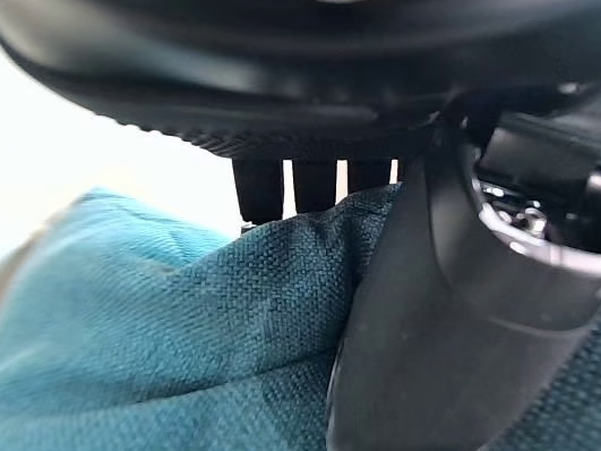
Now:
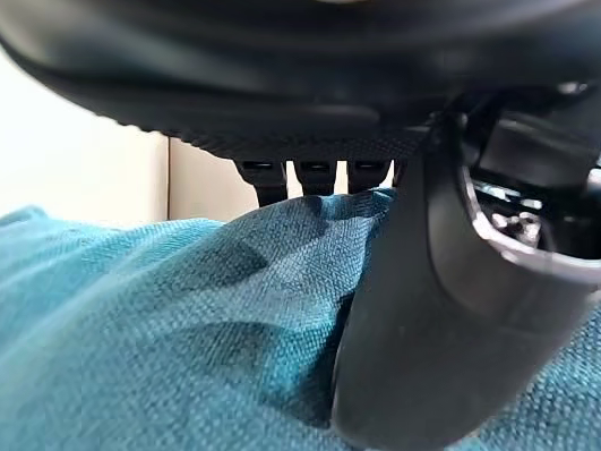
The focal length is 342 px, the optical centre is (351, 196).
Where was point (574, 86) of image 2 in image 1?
on the gripper
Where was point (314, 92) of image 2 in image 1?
on the gripper
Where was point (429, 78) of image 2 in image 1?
on the gripper
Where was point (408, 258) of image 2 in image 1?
on the gripper
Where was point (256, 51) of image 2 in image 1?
on the gripper
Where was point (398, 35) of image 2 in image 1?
on the gripper
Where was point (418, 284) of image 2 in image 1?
on the gripper
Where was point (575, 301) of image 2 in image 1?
on the gripper
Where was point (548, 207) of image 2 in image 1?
on the gripper
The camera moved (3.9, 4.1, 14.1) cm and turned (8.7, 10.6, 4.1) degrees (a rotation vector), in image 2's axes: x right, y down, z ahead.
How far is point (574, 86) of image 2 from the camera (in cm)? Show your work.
Match in image 1: it moves with the camera, so can't triangulate
Depth by eye ≈ 5.9 cm
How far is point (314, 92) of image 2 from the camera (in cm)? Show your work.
Match in image 1: it moves with the camera, so can't triangulate
Depth by eye ≈ 5.6 cm
